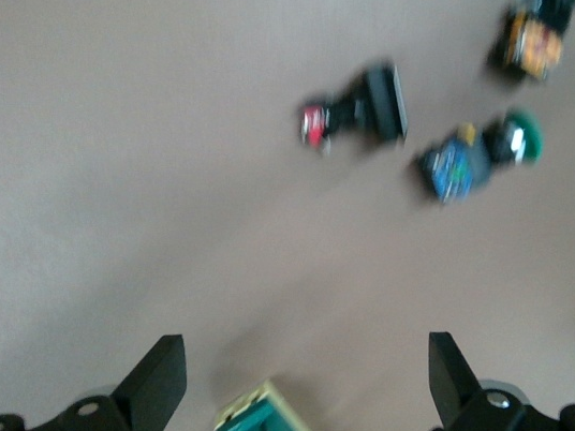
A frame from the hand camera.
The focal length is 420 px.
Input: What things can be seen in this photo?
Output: Three small dark objects with colourful parts, part of a teal and cream object, and two black gripper fingers on a pale surface.
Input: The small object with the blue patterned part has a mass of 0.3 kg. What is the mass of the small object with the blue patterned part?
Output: 0.3 kg
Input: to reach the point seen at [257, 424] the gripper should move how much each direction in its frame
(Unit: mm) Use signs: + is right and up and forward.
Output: (-42, -118, 111)
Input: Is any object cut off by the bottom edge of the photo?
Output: Yes, an object is partly cut off at the bottom edge.
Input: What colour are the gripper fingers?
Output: Black
